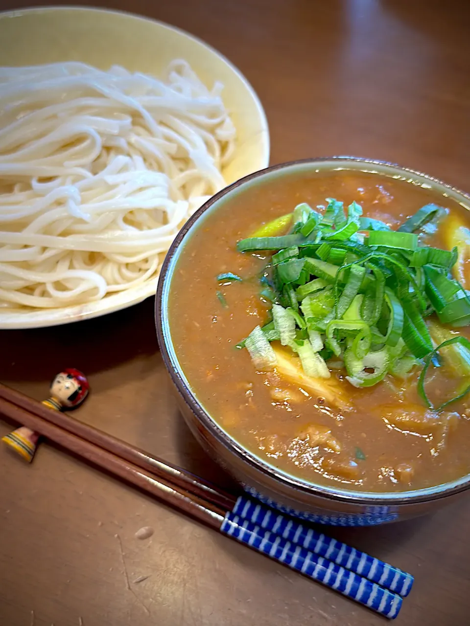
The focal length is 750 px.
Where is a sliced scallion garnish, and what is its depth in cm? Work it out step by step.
Position in the image: (420, 218)
Opposite edges: (399, 232), (440, 207)
Size in pixels = √((440 - 399)² + (232 - 207)²) = 48 px
Actual size ≈ 2.1 cm
Depth = focal length × actual size / size in pixels = 750 × 2.1 / 48 = 32.8 cm
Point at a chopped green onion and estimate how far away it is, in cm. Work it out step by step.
Position in the image: (269, 243)
Opposite edges: (237, 246), (304, 239)
Size in pixels = √((304 - 237)² + (246 - 239)²) = 67 px
Actual size ≈ 2.8 cm
Depth = focal length × actual size / size in pixels = 750 × 2.8 / 67 = 31.3 cm
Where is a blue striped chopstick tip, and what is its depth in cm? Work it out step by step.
Position in the image: (326, 546)
Opposite edges: (235, 503), (411, 587)
Size in pixels = √((411 - 235)² + (587 - 503)²) = 195 px
Actual size ≈ 7.8 cm
Depth = focal length × actual size / size in pixels = 750 × 7.8 / 195 = 30.0 cm
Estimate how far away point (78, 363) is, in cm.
36.8
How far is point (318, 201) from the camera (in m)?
0.334
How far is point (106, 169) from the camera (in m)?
0.410
